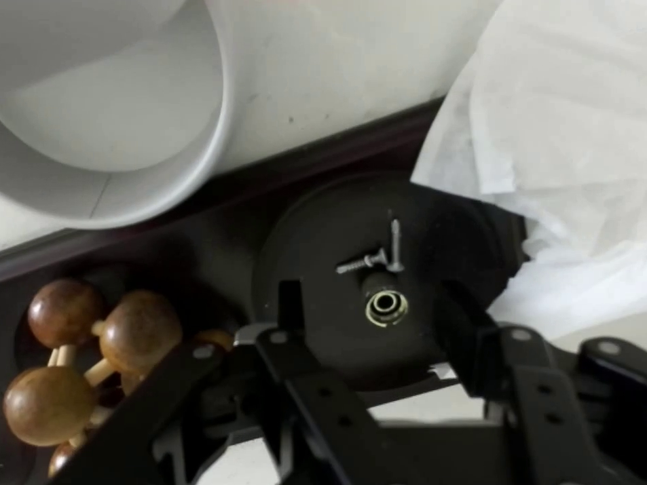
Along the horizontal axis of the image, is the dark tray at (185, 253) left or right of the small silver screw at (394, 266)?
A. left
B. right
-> A
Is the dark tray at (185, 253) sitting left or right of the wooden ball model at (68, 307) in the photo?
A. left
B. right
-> B
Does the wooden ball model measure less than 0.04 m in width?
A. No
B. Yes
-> B
